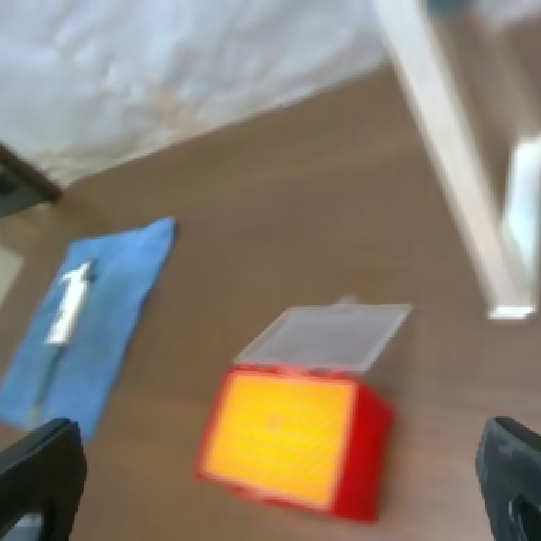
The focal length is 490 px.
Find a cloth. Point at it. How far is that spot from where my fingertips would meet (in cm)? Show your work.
Where the fingertips would meet: pixel (280, 423), depth ≈ 9.9 cm
Cloth: pixel (126, 254), depth ≈ 73.8 cm
Forward = object depth - fingertip depth = 73.8 - 9.9 = 63.9 cm
Right of the fingertips ≈ -22.8 cm
Down from the fingertips ≈ -5.8 cm
Straight-line distance = sqrt(forward^2 + right^2 + down^2) = sqrt(63.9^2 + (-22.8)^2 + (-5.8)^2) = 68.1 cm
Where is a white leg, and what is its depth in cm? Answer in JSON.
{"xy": [501, 233], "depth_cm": 30.1}
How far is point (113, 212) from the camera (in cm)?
85.8
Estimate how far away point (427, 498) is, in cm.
31.8
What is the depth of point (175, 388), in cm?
52.1
